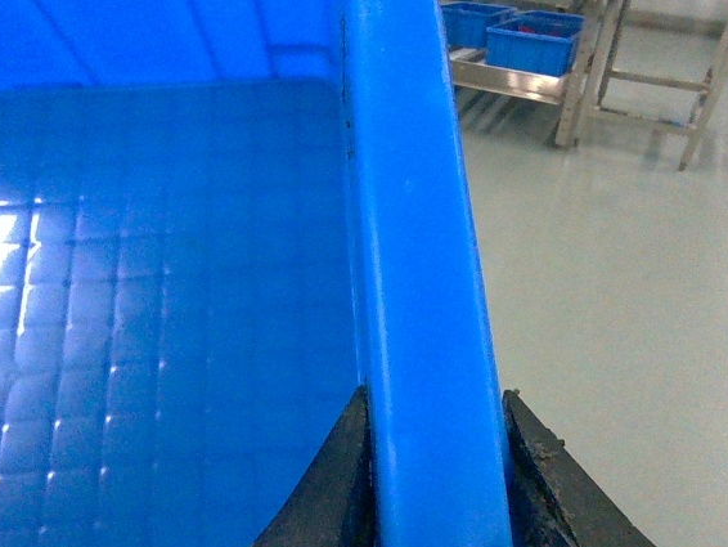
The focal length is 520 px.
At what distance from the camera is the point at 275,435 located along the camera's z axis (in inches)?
8.45

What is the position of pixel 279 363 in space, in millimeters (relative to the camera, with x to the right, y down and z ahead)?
(-36, 39, 226)

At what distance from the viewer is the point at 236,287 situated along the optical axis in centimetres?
24.0

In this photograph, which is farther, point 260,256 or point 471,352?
point 260,256

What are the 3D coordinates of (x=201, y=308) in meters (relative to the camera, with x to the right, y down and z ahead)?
(-0.074, 0.016, 0.238)

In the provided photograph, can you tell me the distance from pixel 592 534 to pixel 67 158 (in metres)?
0.29

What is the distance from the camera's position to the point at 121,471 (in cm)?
21.4

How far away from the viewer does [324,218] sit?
0.820 ft

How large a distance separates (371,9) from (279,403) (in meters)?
0.17

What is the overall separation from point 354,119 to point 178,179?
19.6 centimetres

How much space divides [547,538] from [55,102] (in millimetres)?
311

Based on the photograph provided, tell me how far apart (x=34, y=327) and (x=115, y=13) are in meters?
0.14

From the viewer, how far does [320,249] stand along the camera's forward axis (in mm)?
244

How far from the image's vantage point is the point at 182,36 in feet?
0.81

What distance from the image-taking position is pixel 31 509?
21.0 centimetres

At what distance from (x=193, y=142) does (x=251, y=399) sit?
13.5cm

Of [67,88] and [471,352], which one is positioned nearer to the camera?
[471,352]

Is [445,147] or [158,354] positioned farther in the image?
[158,354]

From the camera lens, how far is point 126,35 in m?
0.25

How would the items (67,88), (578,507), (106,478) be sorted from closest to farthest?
(578,507), (106,478), (67,88)

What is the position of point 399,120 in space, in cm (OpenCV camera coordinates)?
(0.6, -2.5, 8.4)

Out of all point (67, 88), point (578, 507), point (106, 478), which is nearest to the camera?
point (578, 507)

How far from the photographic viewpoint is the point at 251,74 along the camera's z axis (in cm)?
27.0
